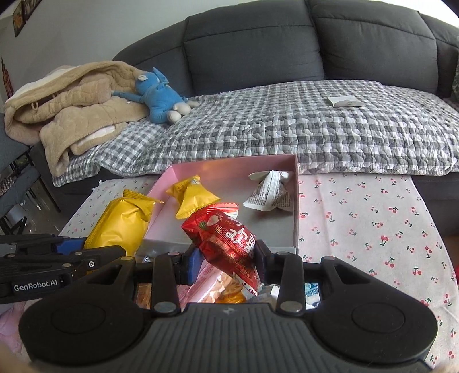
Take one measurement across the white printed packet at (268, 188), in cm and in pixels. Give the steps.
True size ≈ 5.7 cm
Edge pixels: (268, 211), (269, 171)
Size in the image = √((269 − 268)² + (211 − 171)²) = 40 px
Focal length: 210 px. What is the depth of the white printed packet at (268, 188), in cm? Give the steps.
Depth = focal length × true size / size in the image = 210 × 5.7 / 40 = 29.9 cm
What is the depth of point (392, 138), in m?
0.302
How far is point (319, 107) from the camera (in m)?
0.413
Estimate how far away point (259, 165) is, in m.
0.373
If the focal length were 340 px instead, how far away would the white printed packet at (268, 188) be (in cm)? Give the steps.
Depth = focal length × true size / size in the image = 340 × 5.7 / 40 = 48.5 cm
